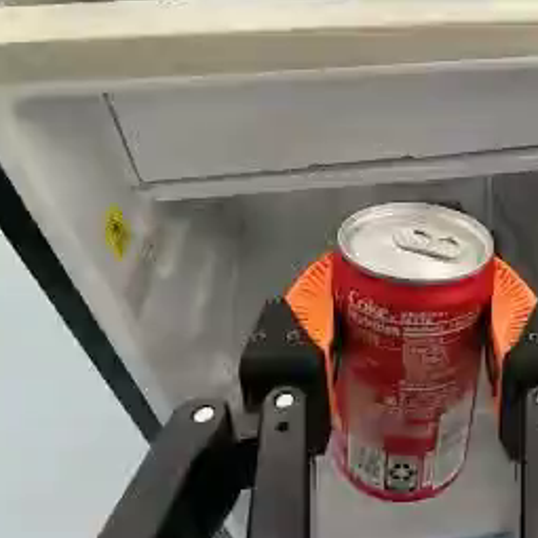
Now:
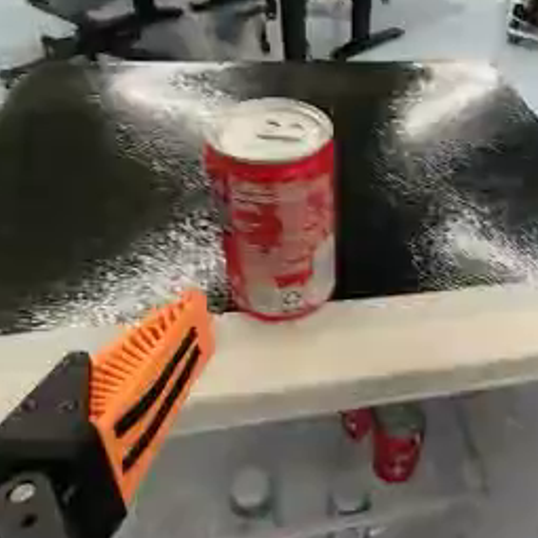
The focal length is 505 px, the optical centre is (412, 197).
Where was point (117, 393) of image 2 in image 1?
moved
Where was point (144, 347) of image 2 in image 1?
moved
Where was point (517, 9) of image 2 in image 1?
out of view
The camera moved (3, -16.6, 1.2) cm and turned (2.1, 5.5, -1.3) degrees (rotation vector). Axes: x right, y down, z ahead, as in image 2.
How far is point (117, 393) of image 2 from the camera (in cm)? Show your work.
Same point in image 1: it moved, so can't triangulate
Depth: about 12.7 cm
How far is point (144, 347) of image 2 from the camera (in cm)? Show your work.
Same point in image 1: it moved, so can't triangulate
Depth: about 14.4 cm
